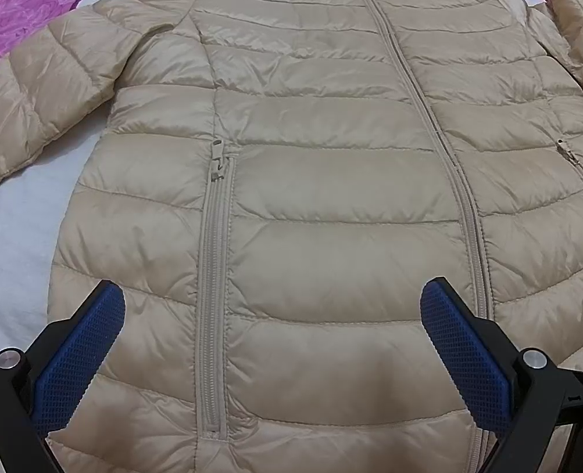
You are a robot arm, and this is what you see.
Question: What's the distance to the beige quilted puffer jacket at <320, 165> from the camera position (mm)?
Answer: The range from the camera to the beige quilted puffer jacket at <320, 165> is 182 mm.

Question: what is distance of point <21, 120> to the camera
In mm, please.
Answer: From the viewpoint of this photo, point <21, 120> is 189 mm away.

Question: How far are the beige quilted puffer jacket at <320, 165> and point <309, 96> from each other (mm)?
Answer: Point <309, 96> lies at a distance from the beige quilted puffer jacket at <320, 165> of about 58 mm.

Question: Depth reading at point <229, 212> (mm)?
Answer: By my estimate, point <229, 212> is 171 mm from the camera.

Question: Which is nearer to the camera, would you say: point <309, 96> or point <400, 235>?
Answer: Checking point <309, 96> against point <400, 235>, the one with less depth is point <400, 235>.

